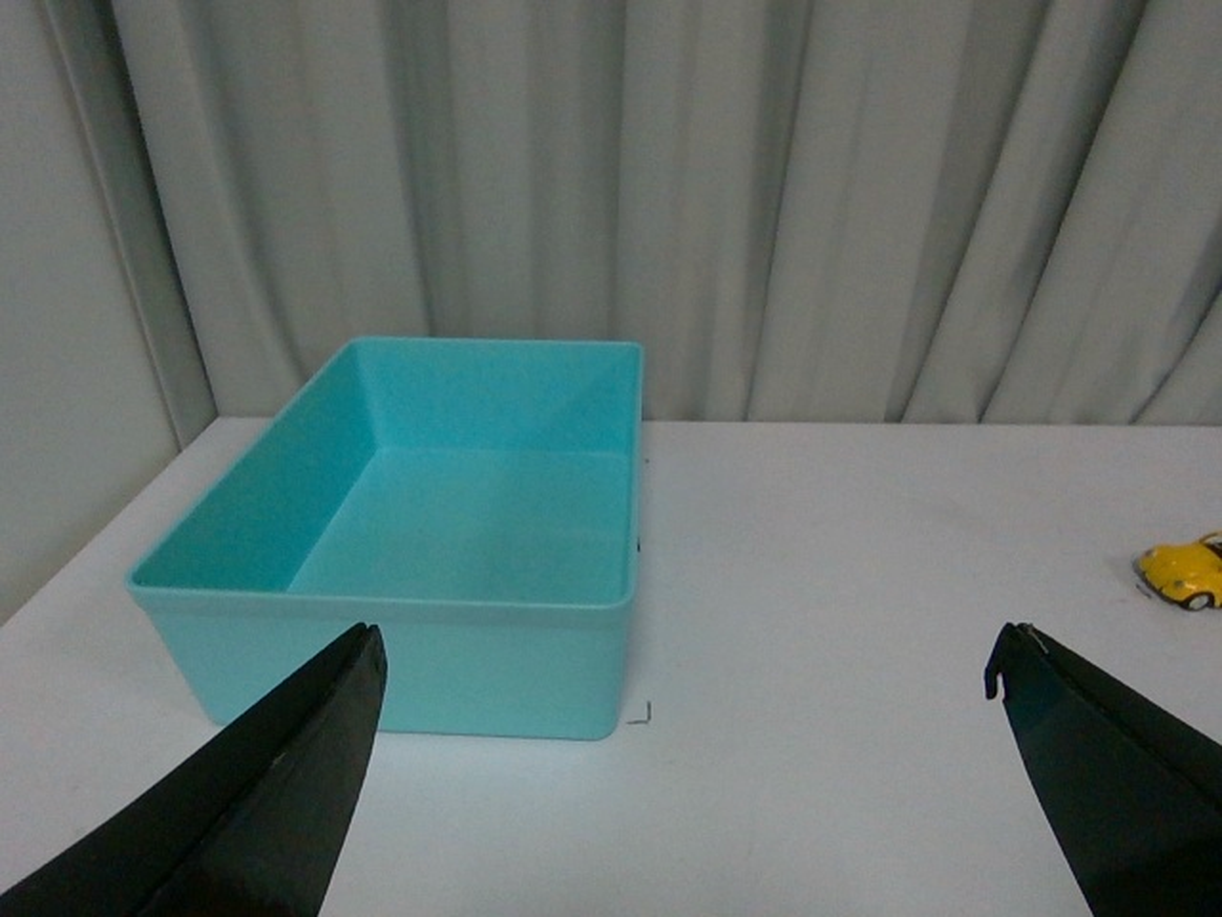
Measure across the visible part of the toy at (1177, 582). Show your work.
Actual span: about 4.2 cm
Edge pixels: (1177, 543), (1177, 604)
Span in the image = 604 - 543 = 61 px
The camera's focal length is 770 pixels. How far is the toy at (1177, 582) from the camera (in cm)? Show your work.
Depth = focal length * actual span / span in the image = 770 * 4.2 / 61 = 53.0 cm
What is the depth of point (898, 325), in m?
0.631
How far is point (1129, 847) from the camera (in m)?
0.079
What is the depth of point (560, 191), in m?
0.582
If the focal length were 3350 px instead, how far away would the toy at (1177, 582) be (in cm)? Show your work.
Depth = focal length * actual span / span in the image = 3350 * 4.2 / 61 = 230.7 cm
